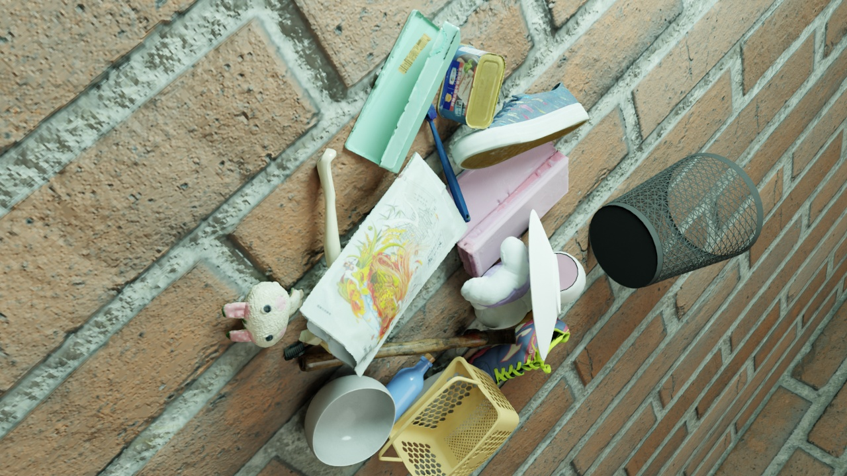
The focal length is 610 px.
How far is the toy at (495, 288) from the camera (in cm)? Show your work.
Opposite edges: (507, 237), (507, 328)
Real size across the view: about 14.3 cm
Size in pixels = 328 - 237 = 91 px
Distance from the camera = focal length * real size / size in pixels = 610 * 14.3 / 91 = 95.9 cm
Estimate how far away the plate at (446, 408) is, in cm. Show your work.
Opposite edges: (390, 435), (503, 434)
Real size across the view: about 19.4 cm
Size in pixels = sqrt((503 - 390)^2 + (435 - 434)^2) = 113 px
Distance from the camera = focal length * real size / size in pixels = 610 * 19.4 / 113 = 104.7 cm
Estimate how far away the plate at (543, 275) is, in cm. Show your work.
Opposite edges: (533, 210), (545, 358)
Real size across the view: about 22.6 cm
Size in pixels = sqrt((545 - 533)^2 + (358 - 210)^2) = 148 px
Distance from the camera = focal length * real size / size in pixels = 610 * 22.6 / 148 = 93.1 cm
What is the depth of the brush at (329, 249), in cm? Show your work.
Opposite edges: (334, 150), (315, 345)
Real size across the view: about 24.6 cm
Size in pixels = sqrt((334 - 315)^2 + (345 - 150)^2) = 196 px
Distance from the camera = focal length * real size / size in pixels = 610 * 24.6 / 196 = 76.6 cm
